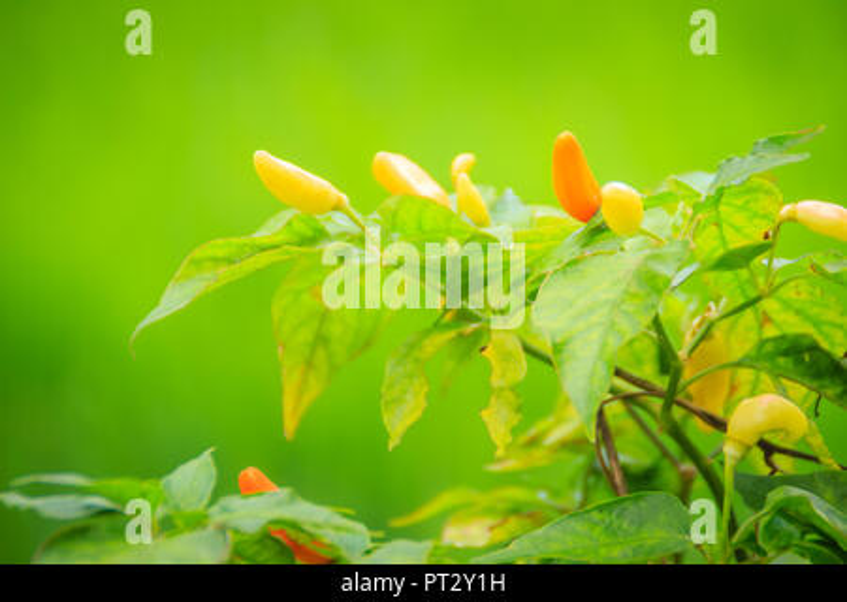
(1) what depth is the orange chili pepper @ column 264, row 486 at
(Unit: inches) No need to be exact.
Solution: 13 inches
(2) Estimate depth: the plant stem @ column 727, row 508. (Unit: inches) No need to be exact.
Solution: 12 inches
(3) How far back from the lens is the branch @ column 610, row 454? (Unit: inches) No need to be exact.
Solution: 15 inches
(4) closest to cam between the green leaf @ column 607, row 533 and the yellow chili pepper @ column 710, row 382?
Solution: the green leaf
